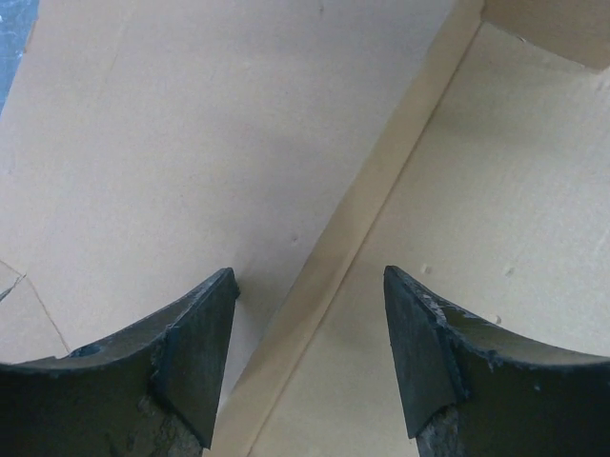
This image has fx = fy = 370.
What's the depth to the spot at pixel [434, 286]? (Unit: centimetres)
17.6
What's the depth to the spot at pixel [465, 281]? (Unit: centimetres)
17.2
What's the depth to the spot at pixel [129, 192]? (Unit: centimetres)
18.3
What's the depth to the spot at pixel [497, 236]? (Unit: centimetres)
16.8
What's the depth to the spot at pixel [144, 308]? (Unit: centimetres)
17.4
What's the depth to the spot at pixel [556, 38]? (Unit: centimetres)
15.4
